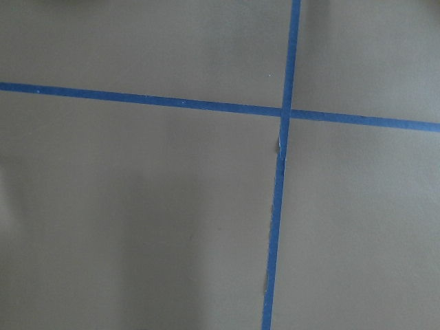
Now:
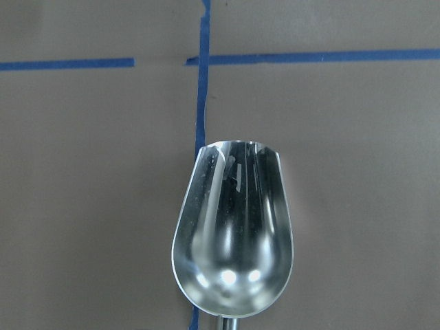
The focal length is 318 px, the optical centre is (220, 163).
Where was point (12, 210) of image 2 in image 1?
out of view
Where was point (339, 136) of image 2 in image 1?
[44, 155]
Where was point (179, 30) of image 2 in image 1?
out of view
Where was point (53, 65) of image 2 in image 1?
out of view
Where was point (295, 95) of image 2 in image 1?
[15, 118]
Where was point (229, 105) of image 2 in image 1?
out of view
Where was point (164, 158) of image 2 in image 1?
out of view
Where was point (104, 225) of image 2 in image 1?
out of view
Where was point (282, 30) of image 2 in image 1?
[12, 63]
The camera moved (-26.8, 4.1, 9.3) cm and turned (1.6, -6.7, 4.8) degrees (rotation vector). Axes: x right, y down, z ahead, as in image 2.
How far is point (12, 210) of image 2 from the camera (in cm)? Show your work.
In image 1: out of view, so can't triangulate
Estimated depth ≈ 33.4 cm
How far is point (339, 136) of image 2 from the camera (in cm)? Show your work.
In image 1: (44, 155)
Lens distortion: small
Without the rotation = (44, 155) rotated by (-1.6, 6.7, -4.8) degrees = (90, 177)
Shift in x = 90 - 339 = -249 px
Pixels from centre = 90 - 220 = -130 px
Depth = (focal length · move right - pixels from centre · move ahead) / shift = (318 · (-26.8) - (-130) · 9.3) / (-249) = (-8522.4 - (-1209)) / (-249) = -7313.4 / (-249) = 29.4 cm
